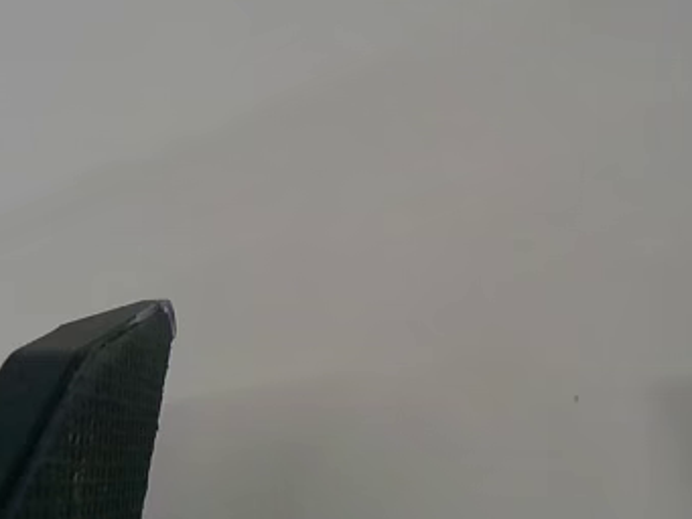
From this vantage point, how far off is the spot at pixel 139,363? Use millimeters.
Approximately 91 millimetres

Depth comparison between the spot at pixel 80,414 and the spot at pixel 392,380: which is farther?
The spot at pixel 392,380

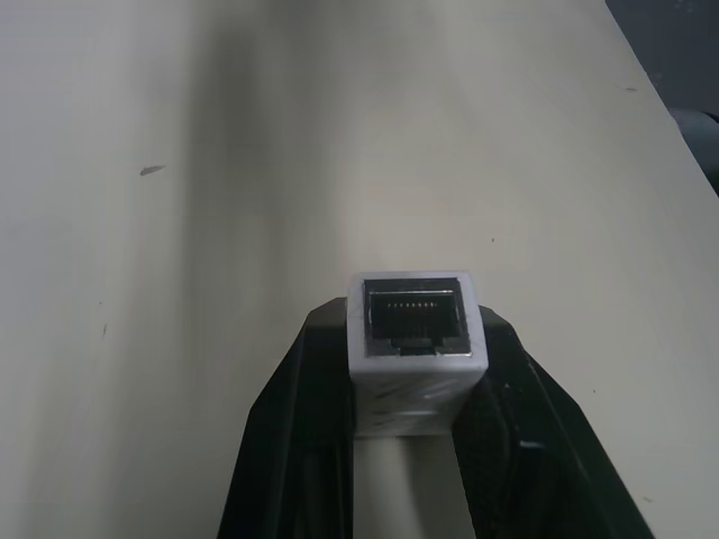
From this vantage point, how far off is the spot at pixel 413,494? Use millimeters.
Approximately 84 millimetres

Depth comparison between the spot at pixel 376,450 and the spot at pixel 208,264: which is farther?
The spot at pixel 208,264

